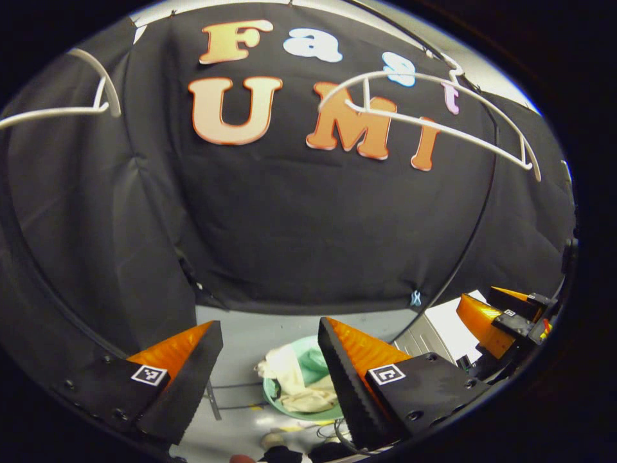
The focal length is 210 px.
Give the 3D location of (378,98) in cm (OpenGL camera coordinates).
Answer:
(29.2, 55.3, -58.3)

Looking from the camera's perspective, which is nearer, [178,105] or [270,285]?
[178,105]

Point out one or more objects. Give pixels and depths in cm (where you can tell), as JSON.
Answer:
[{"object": "cream garment", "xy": [295, 386]}, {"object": "bare white hanger", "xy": [437, 125]}, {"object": "round green hamper", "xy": [316, 357], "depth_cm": 66.6}]

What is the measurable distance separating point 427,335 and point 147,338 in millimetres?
1085

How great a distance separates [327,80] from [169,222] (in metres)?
0.89

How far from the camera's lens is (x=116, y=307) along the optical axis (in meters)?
0.42

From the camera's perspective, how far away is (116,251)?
455 mm

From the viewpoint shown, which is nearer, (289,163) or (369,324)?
(289,163)

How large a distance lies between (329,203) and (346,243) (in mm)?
249

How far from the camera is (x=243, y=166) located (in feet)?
2.20

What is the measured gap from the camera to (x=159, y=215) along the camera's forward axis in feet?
2.21

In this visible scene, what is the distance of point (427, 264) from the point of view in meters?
1.02

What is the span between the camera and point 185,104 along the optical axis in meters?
0.47

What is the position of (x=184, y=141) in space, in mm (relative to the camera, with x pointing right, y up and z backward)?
(-415, 365, -560)

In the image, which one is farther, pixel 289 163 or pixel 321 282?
pixel 321 282

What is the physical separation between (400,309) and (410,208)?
84.4 centimetres

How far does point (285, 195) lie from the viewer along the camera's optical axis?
0.77 meters

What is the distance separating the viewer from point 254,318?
3.477ft
